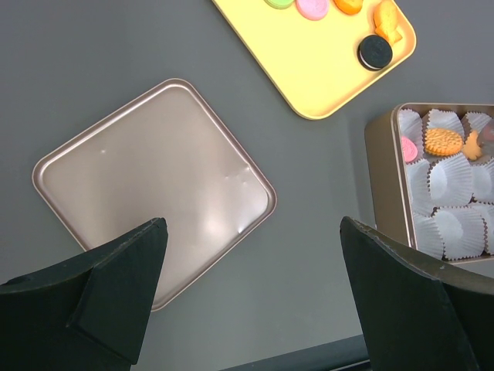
(1) Would it be wrong to say the orange cookie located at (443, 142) is in the right half of the picture?
Solution: no
(2) A gripper heading camera-right to come level with the orange cookie halts here. Which error is this, overshot or stopped short?
Solution: stopped short
